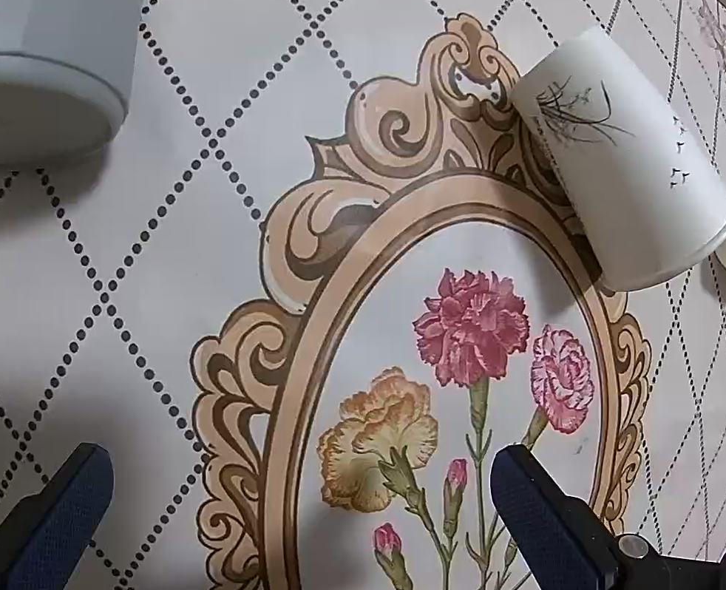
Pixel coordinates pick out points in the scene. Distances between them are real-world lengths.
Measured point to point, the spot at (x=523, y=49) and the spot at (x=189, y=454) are 22.3 cm apart.
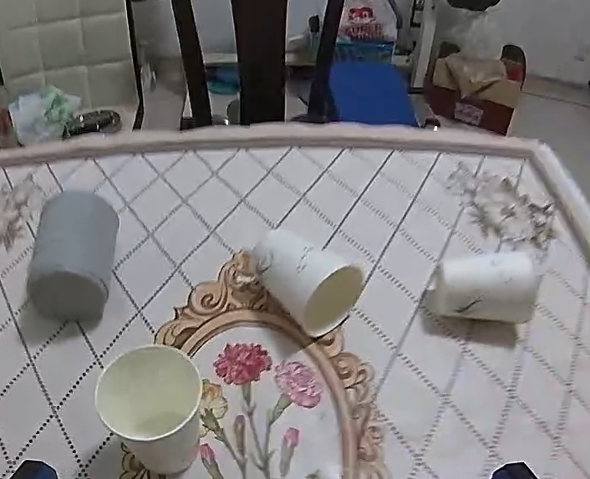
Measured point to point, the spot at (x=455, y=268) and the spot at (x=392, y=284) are 7.6 cm apart.
